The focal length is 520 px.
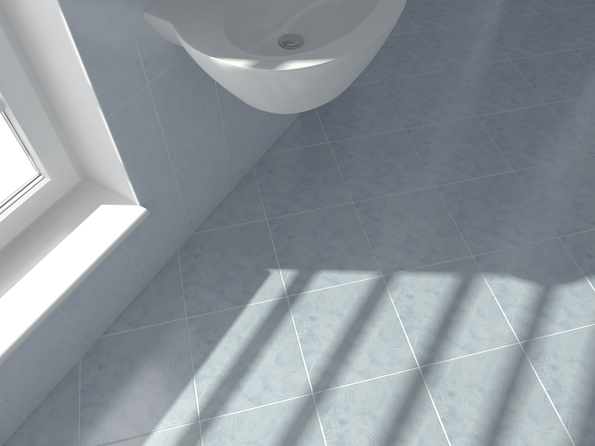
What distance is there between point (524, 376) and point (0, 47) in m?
1.64

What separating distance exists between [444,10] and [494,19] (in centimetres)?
26

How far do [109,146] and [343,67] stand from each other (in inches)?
25.3

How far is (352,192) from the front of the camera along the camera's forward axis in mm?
1981

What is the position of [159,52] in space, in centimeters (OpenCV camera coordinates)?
(-35, -44, 132)

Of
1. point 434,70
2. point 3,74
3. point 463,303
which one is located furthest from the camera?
point 434,70

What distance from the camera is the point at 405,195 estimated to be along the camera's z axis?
1.97m

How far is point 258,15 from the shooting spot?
4.50 feet

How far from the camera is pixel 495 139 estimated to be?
7.05ft

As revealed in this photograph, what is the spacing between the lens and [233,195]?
1.98m

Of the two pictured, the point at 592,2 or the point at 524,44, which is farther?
the point at 592,2

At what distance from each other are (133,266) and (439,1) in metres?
2.20

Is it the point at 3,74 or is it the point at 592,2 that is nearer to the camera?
the point at 3,74

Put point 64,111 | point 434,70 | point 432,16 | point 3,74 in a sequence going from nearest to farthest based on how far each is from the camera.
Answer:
point 3,74
point 64,111
point 434,70
point 432,16

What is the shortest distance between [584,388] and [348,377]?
0.69 m

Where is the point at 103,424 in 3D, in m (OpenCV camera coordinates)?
(-0.55, 0.57, 1.47)

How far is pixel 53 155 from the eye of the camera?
1.41 metres

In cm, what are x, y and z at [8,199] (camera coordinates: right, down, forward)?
(-76, -6, 136)

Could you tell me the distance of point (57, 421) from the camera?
147cm

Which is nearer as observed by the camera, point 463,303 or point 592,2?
point 463,303

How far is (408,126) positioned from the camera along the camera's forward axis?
220 cm

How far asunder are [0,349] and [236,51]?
0.91m

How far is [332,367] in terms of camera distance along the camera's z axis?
5.12 ft
